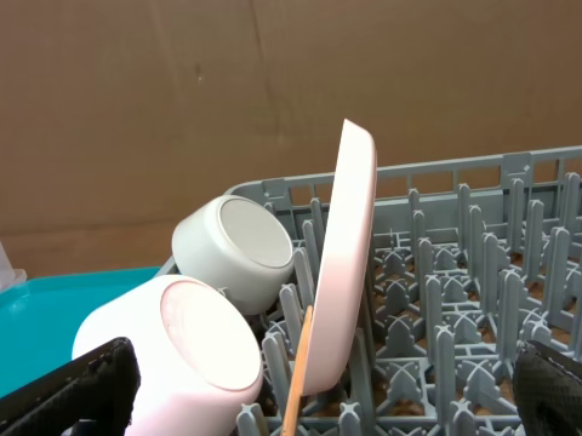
How far do the fingertips need to slide left or right to match up with the dish rack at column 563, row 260? Round it.
=> Roughly 19 centimetres right.
how much the gripper must go left-right, up-down and front-back for touching the chopstick? Round it.
=> 2 centimetres left, 11 centimetres down and 8 centimetres forward in the gripper frame.
Compute the distance along the gripper's forward axis from the finger tips to the dish rack. Round it.
=> Looks like 21 centimetres.
